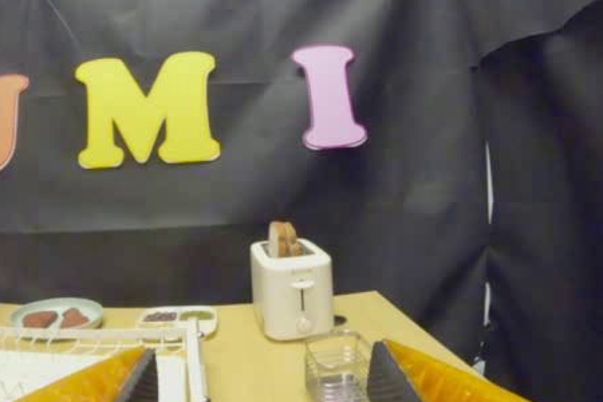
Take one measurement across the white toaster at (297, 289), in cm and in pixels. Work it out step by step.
True span ~ 13.7 cm
Edges: (251, 292), (332, 287)
Span in pixels = sqrt((332 - 251)**2 + (292 - 287)**2) = 81 px
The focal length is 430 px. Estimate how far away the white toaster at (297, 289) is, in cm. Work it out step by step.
Distance from the camera = focal length * true span / span in pixels = 430 * 13.7 / 81 = 72.7 cm
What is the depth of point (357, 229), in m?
1.066
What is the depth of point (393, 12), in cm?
105.2
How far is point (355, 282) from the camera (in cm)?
106.2
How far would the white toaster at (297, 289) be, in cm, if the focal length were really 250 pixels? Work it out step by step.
Distance from the camera = focal length * true span / span in pixels = 250 * 13.7 / 81 = 42.3 cm
